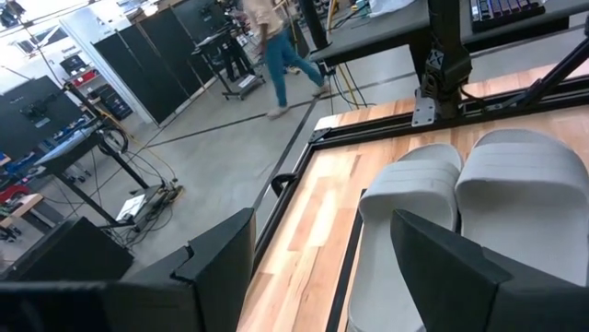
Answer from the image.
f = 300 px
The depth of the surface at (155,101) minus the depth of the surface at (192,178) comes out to 1.84 meters.
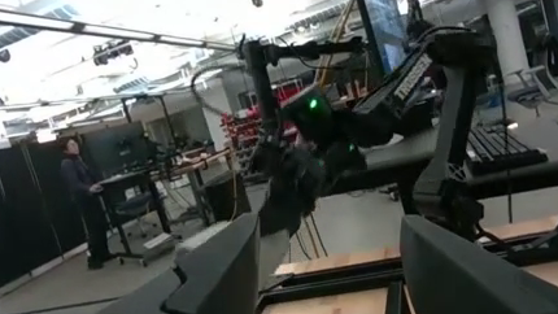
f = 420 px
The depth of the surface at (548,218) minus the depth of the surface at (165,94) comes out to -4.73 meters.
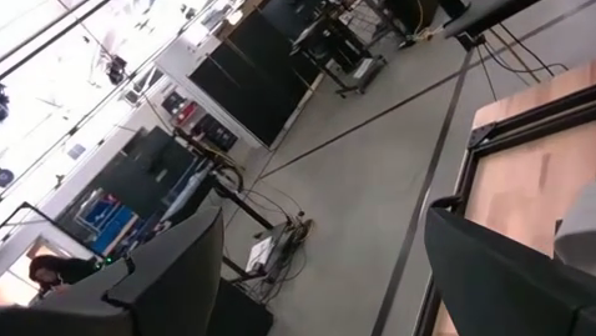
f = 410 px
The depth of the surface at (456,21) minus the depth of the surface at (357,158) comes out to -2.74 meters.
